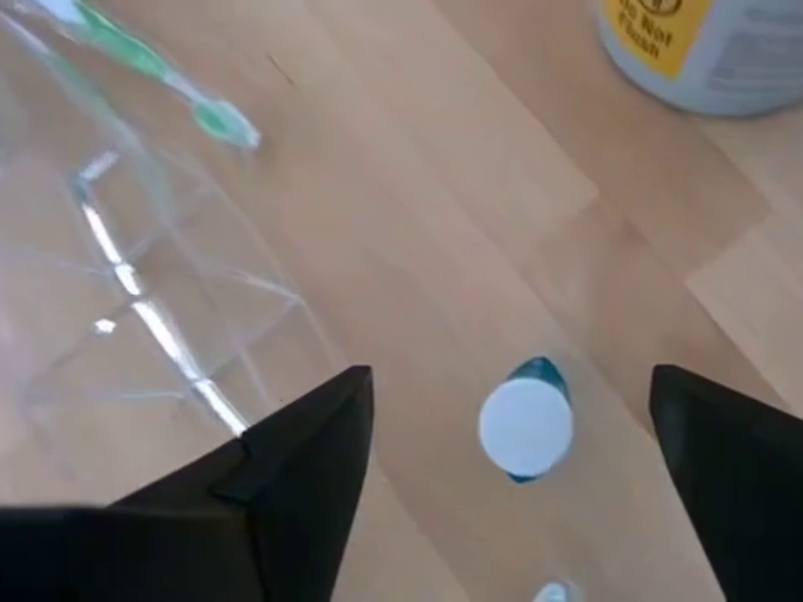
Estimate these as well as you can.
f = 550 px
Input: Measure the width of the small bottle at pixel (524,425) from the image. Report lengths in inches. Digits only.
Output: 1.0
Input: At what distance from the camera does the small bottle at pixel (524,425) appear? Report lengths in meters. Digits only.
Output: 0.127
